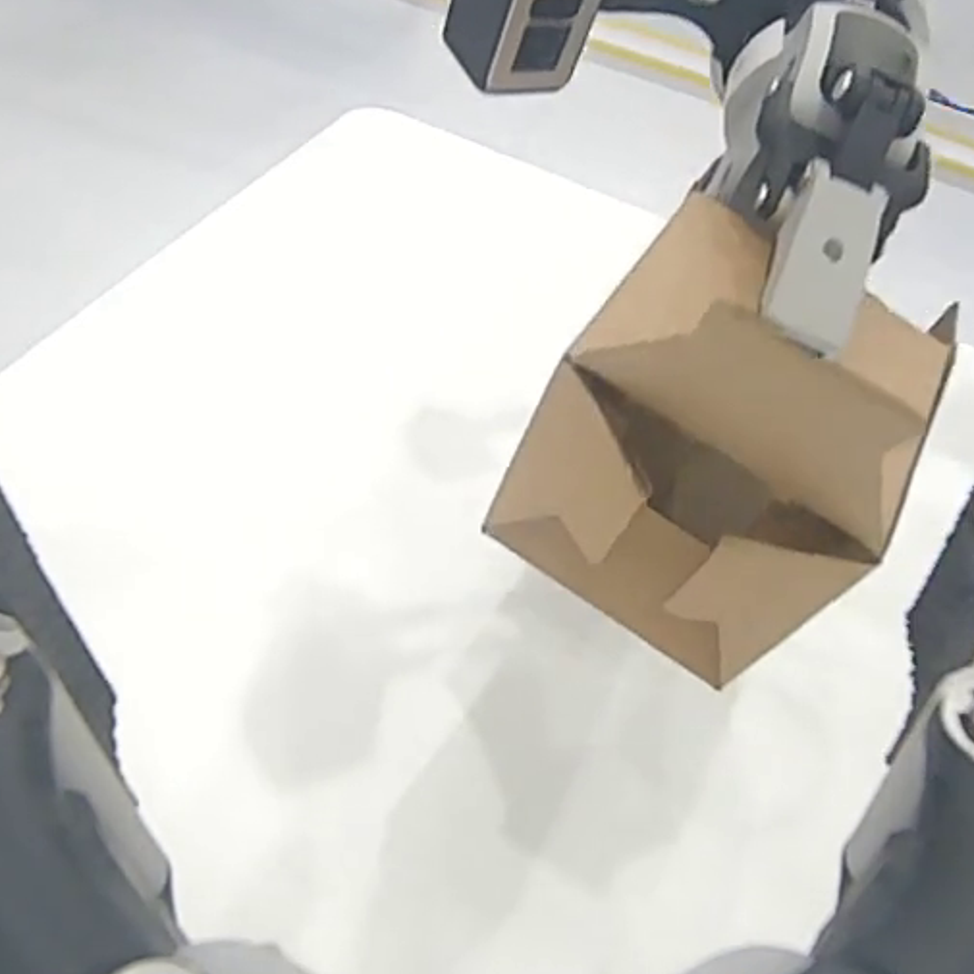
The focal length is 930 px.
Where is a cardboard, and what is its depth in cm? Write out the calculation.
Location: (704, 479)
Edge pixels: (564, 361), (894, 526)
Span in pixels = sqrt((894 - 564)**2 + (526 - 361)**2) = 369 px
True span ~ 8.1 cm
Depth = focal length * true span / span in pixels = 930 * 8.1 / 369 = 20.4 cm
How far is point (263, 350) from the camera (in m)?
0.429
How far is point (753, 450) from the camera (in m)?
0.206
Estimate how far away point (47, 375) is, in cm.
37.8
